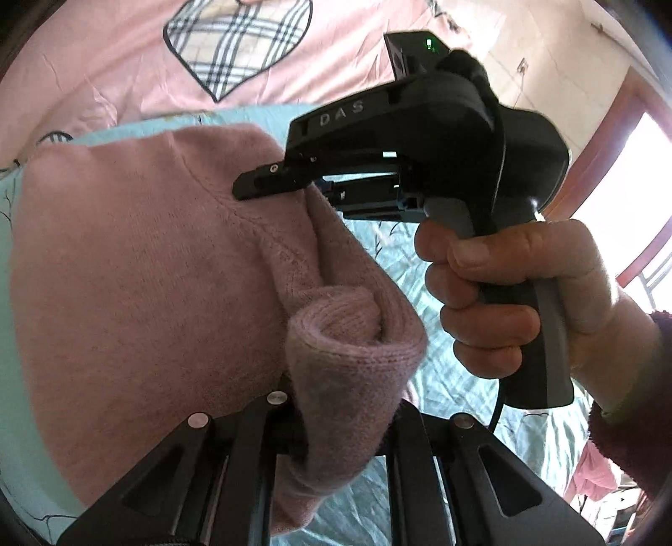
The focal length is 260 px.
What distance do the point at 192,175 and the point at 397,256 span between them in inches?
8.47

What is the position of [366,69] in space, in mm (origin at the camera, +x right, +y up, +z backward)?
(66, 412, -378)

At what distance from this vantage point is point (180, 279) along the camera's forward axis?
0.109 meters

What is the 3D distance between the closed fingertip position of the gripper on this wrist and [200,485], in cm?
9.5

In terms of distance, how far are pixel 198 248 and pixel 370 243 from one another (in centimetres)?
18.9

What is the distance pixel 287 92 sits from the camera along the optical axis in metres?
0.345

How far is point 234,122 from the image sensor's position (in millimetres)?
284

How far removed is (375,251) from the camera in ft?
0.879

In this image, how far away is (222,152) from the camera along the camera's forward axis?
5.51 inches

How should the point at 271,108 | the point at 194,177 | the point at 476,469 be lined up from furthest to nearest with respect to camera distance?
the point at 271,108 > the point at 194,177 > the point at 476,469

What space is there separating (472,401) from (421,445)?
0.202 m

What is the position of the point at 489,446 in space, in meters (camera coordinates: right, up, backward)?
(0.042, -0.045, -0.050)

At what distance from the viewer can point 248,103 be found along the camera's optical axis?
12.83 inches

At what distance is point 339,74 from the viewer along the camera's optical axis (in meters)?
0.361

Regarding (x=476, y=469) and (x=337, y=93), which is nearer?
(x=476, y=469)

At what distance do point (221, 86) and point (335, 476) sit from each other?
1.448ft

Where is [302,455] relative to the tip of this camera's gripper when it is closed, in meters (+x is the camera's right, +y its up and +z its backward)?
(-0.010, -0.022, 0.061)

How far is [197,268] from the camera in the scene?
0.372ft

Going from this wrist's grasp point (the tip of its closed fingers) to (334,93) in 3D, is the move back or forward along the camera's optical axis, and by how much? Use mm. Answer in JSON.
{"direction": "forward", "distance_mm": 259}

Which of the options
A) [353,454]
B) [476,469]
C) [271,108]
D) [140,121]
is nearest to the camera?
[476,469]

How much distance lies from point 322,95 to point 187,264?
16.86 inches

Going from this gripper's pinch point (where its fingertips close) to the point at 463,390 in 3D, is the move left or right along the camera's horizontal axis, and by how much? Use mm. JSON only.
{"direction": "right", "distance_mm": 126}

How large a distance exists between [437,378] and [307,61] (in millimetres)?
486

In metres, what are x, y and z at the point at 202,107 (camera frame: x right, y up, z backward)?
(-0.194, 0.258, -0.285)

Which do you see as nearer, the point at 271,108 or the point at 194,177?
the point at 194,177

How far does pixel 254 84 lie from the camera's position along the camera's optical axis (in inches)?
11.95

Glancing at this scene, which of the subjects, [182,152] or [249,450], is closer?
[249,450]
